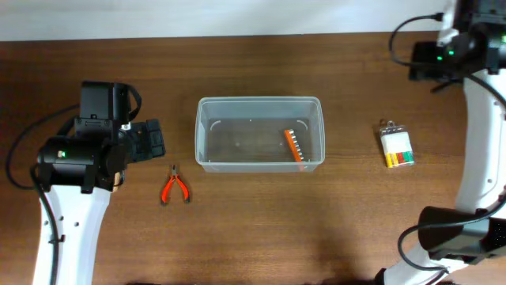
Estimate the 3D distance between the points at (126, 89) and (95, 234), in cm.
20.0
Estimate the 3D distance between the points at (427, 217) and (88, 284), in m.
0.452
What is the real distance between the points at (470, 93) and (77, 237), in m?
0.511
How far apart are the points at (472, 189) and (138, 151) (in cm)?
49.2
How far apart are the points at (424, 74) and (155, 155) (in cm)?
48.9
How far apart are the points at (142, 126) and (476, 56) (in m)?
0.497
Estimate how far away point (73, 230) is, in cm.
40.0
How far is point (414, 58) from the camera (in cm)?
64.6
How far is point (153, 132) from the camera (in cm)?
62.9
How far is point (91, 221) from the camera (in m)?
0.418
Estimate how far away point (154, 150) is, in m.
0.632
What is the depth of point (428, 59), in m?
0.623
